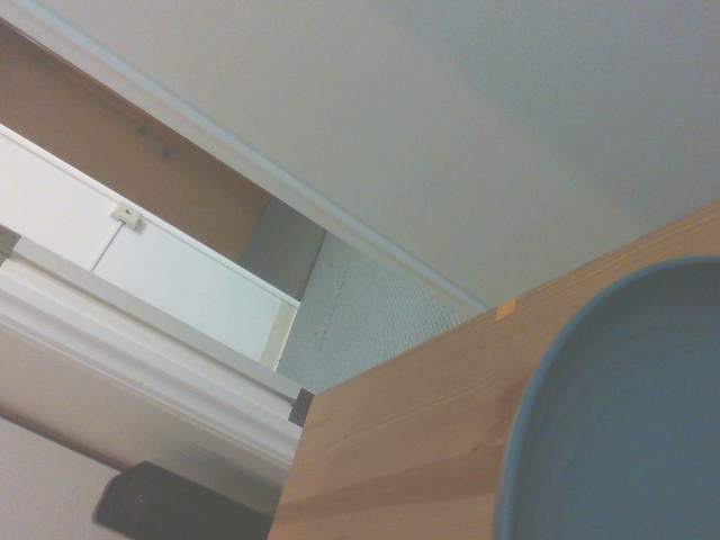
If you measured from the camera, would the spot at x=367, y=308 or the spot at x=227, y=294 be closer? spot at x=367, y=308
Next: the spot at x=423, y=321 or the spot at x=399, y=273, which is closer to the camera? spot at x=399, y=273
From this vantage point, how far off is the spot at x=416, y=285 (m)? 1.12
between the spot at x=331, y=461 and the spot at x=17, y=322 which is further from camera spot at x=17, y=322
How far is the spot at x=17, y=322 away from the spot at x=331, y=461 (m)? 1.31
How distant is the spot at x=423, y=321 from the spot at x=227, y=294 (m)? 1.74
